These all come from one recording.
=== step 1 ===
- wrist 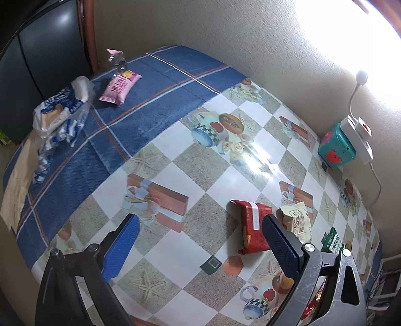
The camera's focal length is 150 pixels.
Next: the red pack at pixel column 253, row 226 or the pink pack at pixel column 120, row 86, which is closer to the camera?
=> The red pack
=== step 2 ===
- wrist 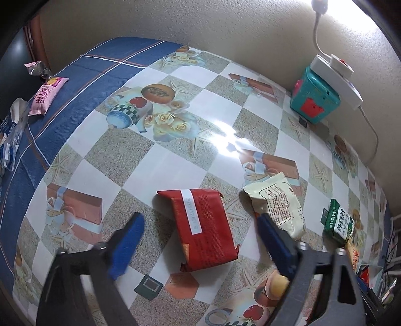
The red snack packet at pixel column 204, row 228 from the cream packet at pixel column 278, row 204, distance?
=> 8.2 cm
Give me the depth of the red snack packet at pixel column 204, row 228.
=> 11.3 cm
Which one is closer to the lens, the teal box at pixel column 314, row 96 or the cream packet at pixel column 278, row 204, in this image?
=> The cream packet
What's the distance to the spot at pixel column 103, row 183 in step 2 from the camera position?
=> 13.8 cm
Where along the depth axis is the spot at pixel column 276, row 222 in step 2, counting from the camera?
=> 13.4 cm
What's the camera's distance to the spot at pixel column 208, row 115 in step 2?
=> 19.2 cm
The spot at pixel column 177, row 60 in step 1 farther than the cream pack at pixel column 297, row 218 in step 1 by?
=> 14.2 cm
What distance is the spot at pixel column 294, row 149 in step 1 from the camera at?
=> 28.3 cm
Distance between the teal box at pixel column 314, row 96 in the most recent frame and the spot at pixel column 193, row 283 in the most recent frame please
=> 31.8 cm
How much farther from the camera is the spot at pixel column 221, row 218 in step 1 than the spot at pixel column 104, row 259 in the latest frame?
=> 15.0 cm
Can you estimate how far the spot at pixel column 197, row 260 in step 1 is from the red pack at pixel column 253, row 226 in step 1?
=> 8.5 cm
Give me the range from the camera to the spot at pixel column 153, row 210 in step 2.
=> 13.8 cm
